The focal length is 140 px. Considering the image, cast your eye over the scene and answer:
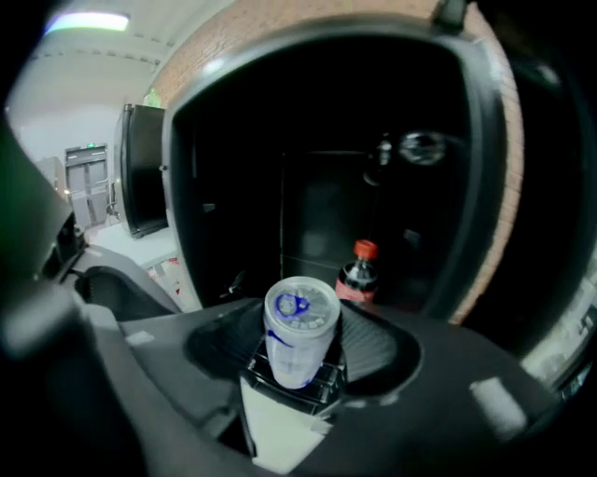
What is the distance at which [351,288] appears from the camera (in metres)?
0.18

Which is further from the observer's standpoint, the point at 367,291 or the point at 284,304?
the point at 367,291

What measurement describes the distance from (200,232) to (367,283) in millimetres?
281

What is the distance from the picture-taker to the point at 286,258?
1.636 ft

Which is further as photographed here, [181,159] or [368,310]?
[181,159]

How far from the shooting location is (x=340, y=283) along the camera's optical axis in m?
0.20

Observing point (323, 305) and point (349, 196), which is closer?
point (323, 305)

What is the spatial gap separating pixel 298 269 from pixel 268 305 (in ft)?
1.38

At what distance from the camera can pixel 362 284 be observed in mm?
179

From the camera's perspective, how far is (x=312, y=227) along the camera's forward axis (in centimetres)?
42.7

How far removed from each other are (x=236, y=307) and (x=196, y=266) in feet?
0.71

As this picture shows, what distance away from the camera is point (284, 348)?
0.08m

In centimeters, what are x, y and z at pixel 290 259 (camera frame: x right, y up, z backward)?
(-3.2, -8.7, -49.5)

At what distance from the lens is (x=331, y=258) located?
1.420ft

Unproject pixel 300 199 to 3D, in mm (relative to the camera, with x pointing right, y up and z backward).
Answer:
(4, 106, -413)

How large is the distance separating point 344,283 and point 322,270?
0.27 m

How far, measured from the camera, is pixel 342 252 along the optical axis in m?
0.41
